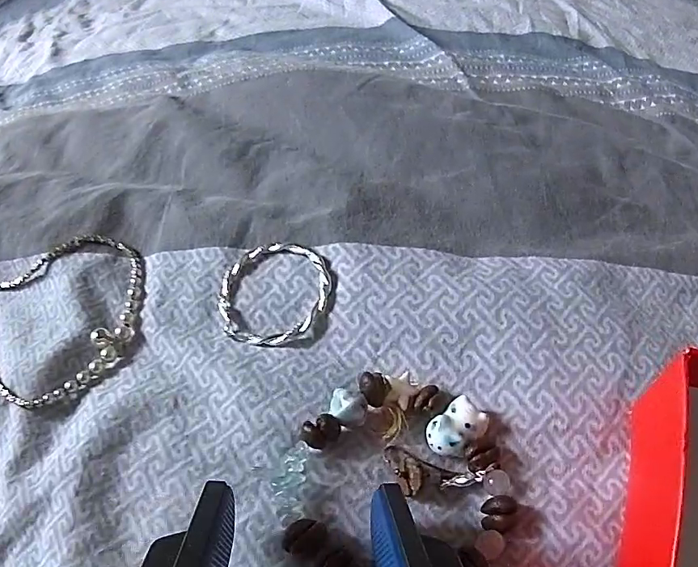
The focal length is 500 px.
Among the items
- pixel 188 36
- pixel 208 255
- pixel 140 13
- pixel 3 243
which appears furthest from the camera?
pixel 140 13

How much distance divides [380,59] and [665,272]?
215 mm

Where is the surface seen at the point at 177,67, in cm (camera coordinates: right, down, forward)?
(-12.0, -16.4, 32.8)

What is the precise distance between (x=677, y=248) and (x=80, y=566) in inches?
9.58

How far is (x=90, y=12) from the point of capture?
0.52 metres

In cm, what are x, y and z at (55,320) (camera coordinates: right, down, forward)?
(-11.7, 1.1, 17.5)

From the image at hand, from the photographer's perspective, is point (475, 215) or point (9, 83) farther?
point (9, 83)

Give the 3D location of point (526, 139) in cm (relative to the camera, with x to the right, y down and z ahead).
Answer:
(8.6, -7.2, 22.6)

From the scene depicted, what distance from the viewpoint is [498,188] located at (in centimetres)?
20.0

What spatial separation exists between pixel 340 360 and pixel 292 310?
26 mm

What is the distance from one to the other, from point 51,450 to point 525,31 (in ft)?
1.32

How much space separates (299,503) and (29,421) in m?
0.10

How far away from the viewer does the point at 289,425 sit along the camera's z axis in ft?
0.46

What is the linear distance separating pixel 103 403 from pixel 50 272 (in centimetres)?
8.1

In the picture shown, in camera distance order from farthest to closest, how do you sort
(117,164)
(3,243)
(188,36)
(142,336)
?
(188,36) > (117,164) > (3,243) > (142,336)

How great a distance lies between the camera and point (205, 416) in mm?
144

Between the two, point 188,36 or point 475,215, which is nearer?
point 475,215

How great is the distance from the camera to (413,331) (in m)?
0.16

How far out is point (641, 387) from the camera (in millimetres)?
136

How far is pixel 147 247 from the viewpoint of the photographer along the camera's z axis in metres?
0.20

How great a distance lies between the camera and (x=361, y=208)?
19.7 centimetres

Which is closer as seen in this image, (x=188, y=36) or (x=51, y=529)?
(x=51, y=529)

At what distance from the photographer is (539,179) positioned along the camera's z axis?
204 mm
